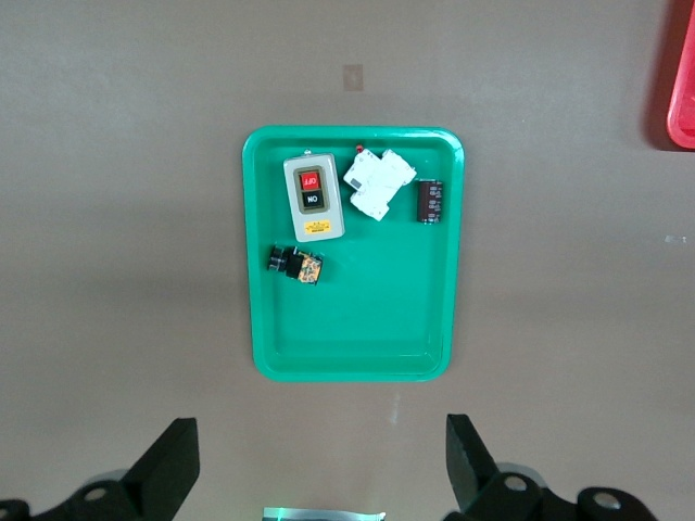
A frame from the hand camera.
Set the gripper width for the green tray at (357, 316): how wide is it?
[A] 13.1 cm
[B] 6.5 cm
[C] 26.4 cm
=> [C]
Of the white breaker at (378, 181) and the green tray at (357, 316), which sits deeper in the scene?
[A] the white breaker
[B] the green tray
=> [B]
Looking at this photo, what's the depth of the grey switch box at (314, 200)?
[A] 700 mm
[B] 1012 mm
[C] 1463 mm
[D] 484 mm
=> [D]
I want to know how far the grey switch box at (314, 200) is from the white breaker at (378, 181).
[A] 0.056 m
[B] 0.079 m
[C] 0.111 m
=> [B]
